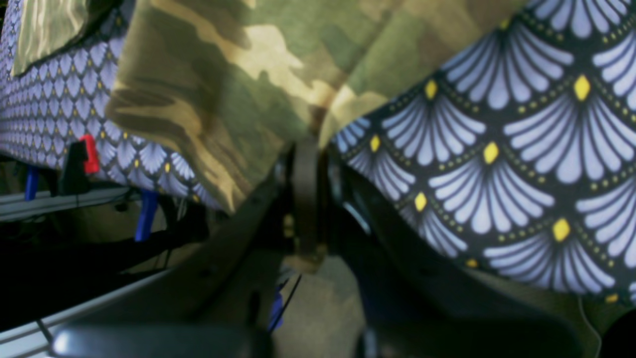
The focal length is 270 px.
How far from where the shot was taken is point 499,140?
8.0cm

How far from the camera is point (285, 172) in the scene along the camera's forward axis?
0.094 m

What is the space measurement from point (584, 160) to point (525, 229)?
0.024 metres

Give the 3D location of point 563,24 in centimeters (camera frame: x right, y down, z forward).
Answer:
(6.4, -4.1, 7.1)

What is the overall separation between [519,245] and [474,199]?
0.018 m

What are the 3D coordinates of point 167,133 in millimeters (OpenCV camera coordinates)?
(-85, -26, 153)

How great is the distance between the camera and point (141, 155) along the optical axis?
192 millimetres

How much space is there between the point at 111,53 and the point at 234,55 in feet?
0.471

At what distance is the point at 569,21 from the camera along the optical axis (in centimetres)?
7.0

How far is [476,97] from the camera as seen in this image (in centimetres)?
8.2

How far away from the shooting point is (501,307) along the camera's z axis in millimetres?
51

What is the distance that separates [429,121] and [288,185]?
5.1cm

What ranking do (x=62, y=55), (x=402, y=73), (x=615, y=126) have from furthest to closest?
(x=62, y=55)
(x=402, y=73)
(x=615, y=126)

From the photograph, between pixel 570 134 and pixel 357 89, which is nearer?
pixel 570 134

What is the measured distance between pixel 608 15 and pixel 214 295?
0.114 metres

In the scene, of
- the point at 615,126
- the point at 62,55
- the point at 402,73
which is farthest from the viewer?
the point at 62,55

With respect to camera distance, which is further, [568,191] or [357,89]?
[357,89]

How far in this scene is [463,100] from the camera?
84 mm

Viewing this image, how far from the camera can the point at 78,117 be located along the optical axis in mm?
252

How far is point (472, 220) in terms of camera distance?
0.086 metres

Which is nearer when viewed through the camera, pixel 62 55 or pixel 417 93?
pixel 417 93

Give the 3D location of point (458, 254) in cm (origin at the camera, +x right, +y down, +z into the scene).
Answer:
(4.7, 2.5, 9.1)
